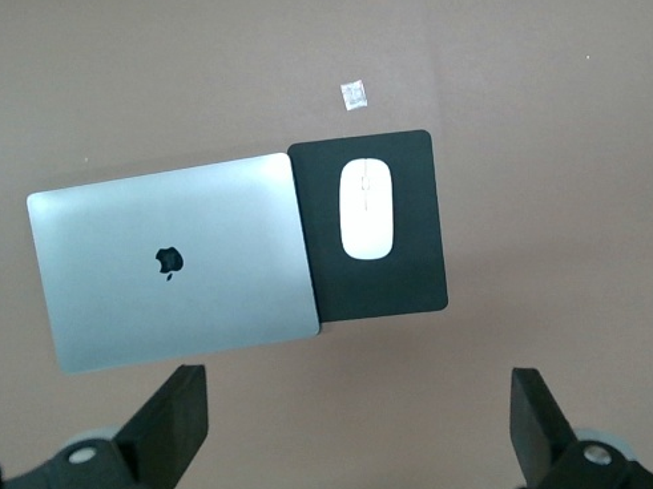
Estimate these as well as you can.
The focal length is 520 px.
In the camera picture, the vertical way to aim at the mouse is up.
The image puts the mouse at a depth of 57.8 cm.
